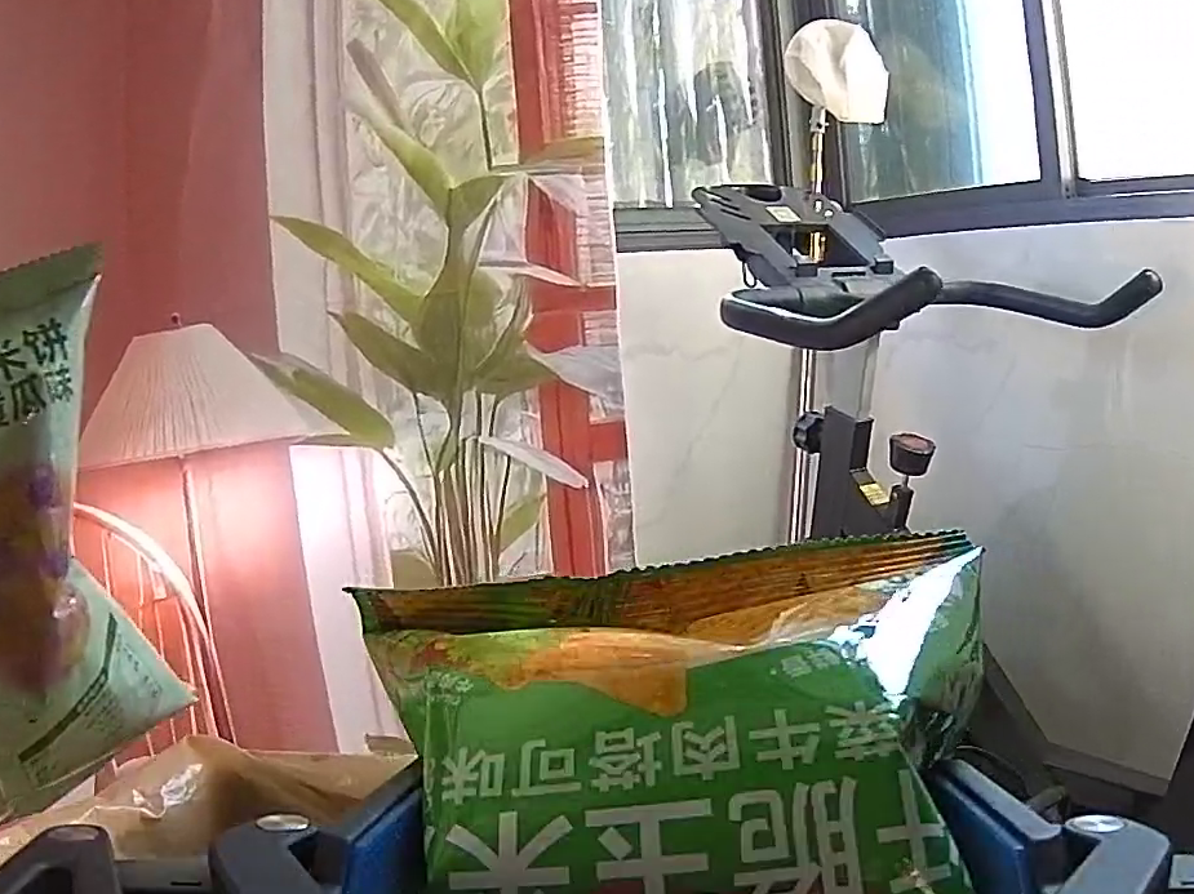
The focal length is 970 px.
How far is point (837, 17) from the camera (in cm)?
157.1
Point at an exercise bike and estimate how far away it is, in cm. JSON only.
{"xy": [825, 285], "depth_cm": 107.1}
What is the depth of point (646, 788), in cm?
10.8
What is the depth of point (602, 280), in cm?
104.5
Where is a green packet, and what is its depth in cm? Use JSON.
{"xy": [682, 821], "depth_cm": 10.6}
